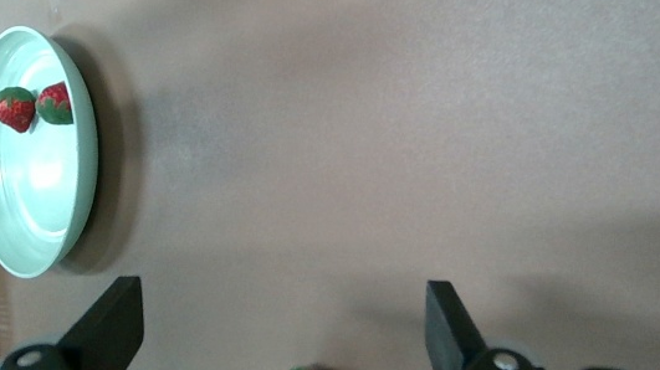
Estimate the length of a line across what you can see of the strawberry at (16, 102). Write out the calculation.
Actual size ≈ 3.1 cm
Edges: (4, 124), (25, 90)
Size in pixels = √((25 − 4)² + (124 − 90)²) = 40 px
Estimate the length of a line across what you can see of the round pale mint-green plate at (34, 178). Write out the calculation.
Actual size ≈ 18.9 cm
Edges: (33, 30), (33, 276)
Size in pixels = 276 − 30 = 246 px
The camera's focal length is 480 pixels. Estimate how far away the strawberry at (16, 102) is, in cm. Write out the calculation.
Distance = focal length × actual size / size in pixels = 480 × 3.1 / 40 = 37.2 cm
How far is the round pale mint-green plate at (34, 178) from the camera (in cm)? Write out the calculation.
Distance = focal length × actual size / size in pixels = 480 × 18.9 / 246 = 36.9 cm
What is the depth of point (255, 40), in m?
0.26
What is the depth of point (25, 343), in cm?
43.6
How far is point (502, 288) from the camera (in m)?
0.19
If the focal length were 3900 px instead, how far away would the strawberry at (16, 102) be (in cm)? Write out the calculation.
Distance = focal length × actual size / size in pixels = 3900 × 3.1 / 40 = 302.2 cm
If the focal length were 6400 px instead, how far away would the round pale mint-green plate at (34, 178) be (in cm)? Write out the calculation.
Distance = focal length × actual size / size in pixels = 6400 × 18.9 / 246 = 491.7 cm
